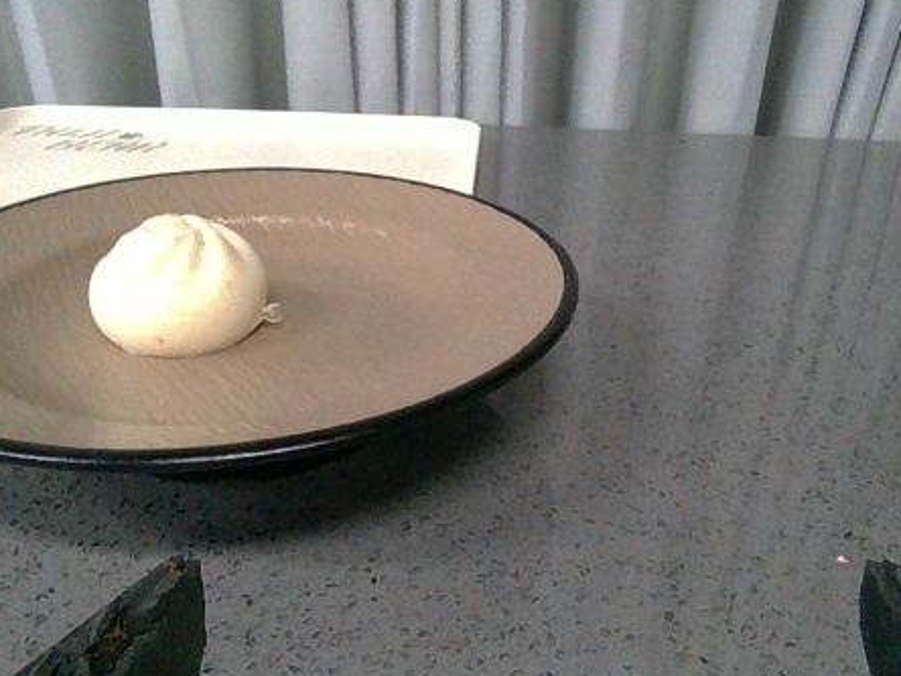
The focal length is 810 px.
Q1. Is it a move to the right to line the TCP up with the plate @ (x=419, y=291)?
A1. nope

Q2. Camera-to-plate @ (x=419, y=291) range (centimetres)?
A2. 30.2

